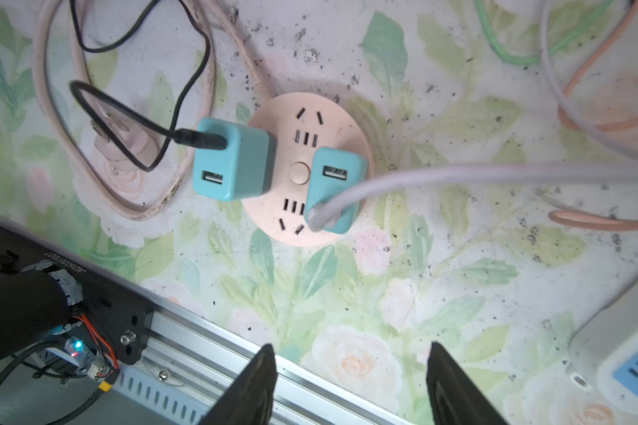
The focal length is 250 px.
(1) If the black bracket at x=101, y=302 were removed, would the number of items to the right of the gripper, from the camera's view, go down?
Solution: no
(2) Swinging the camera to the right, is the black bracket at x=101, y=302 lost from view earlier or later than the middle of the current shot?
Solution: earlier
